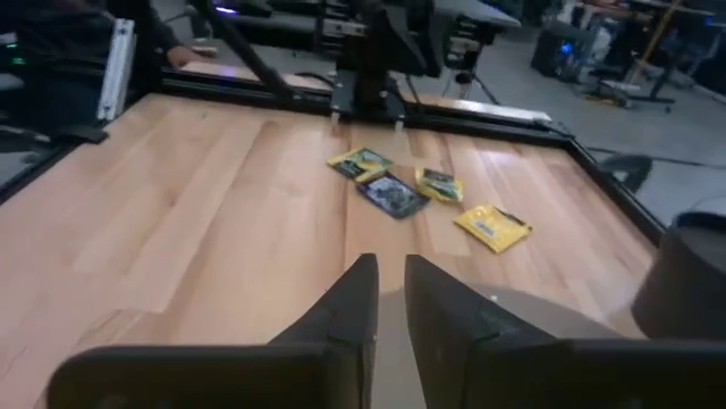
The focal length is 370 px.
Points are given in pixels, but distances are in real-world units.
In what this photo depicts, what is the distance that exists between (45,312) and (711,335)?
20.24 inches

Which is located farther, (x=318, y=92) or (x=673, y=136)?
(x=673, y=136)

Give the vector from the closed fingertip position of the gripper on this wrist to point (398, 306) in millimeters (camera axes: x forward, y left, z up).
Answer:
(216, -24, -69)

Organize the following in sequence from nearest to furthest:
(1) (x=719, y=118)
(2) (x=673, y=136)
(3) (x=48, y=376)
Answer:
(3) (x=48, y=376) → (2) (x=673, y=136) → (1) (x=719, y=118)

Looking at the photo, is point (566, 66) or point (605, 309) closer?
point (605, 309)

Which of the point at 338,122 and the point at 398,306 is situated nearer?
the point at 398,306

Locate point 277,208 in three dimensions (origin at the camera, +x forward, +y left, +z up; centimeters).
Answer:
(40.9, 9.1, -0.2)

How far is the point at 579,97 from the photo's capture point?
3886 millimetres

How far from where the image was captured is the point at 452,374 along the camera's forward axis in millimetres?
71

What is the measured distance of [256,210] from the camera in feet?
1.314

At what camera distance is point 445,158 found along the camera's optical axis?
564 mm

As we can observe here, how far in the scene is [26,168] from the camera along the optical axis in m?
0.402

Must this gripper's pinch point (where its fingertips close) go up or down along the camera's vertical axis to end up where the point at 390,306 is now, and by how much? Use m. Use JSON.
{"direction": "down", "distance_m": 0.069}

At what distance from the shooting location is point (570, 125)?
3.145 m

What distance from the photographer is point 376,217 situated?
422mm

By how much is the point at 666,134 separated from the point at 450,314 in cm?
434.8

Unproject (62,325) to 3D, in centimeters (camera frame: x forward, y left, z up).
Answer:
(26.6, 21.6, -8.7)

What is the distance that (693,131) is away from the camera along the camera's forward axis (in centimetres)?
350.8

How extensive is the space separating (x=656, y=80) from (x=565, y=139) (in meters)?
4.715

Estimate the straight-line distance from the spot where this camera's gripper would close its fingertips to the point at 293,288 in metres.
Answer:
0.232

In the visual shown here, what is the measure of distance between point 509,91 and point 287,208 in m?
3.803

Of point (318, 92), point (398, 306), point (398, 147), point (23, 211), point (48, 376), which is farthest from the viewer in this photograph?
point (318, 92)

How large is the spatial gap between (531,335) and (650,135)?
13.581ft

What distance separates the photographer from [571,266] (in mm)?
404

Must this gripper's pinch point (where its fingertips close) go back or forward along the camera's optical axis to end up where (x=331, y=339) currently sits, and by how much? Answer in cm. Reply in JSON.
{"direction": "back", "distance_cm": 5.0}

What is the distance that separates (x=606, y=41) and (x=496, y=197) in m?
4.658

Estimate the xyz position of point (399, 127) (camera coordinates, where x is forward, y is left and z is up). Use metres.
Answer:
(0.617, -0.067, 0.132)
